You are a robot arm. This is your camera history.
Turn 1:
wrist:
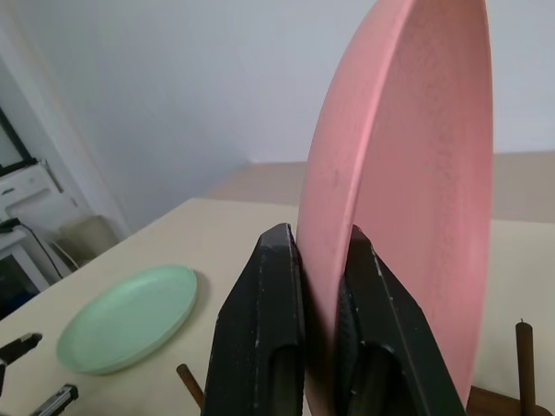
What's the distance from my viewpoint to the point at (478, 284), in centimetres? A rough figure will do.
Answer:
20 cm
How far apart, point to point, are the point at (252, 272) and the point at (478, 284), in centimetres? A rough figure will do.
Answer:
18 cm
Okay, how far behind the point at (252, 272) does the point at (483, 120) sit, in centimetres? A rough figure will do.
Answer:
12 cm
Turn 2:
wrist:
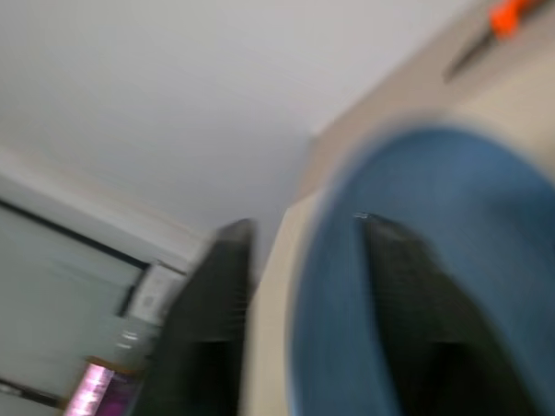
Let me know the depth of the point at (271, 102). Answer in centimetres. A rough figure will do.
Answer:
77 cm
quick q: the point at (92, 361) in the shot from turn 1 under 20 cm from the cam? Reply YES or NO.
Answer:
NO
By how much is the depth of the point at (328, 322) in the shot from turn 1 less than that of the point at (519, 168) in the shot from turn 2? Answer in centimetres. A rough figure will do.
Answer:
10 cm
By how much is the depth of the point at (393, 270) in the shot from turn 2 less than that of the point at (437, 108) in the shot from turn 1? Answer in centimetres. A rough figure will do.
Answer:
9 cm
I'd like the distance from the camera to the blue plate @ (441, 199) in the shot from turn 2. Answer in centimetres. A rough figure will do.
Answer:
16 cm
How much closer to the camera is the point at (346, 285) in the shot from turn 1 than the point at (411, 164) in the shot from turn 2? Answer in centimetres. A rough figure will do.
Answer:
8 cm
